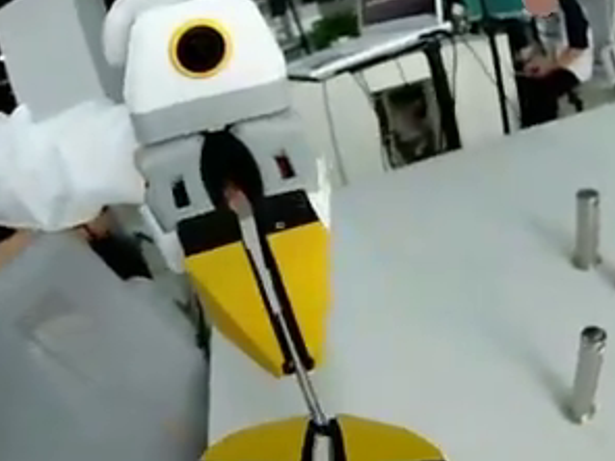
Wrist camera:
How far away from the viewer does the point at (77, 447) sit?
21.4 centimeters

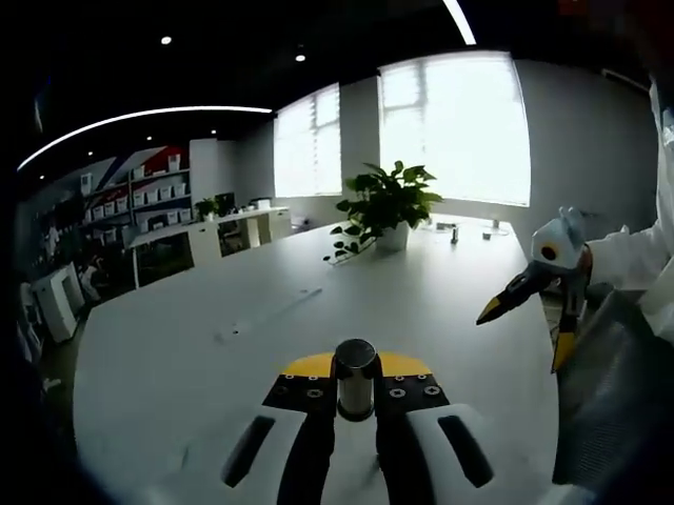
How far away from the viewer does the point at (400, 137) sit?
234.9 centimeters

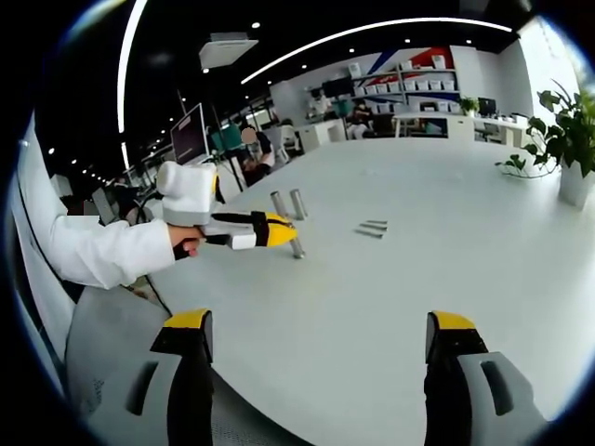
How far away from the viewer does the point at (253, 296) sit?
26.8 centimeters

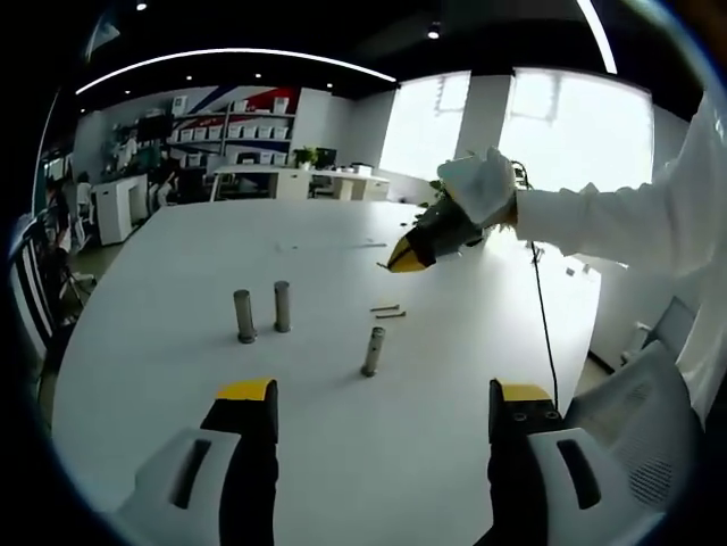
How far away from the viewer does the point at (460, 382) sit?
26.7 centimeters

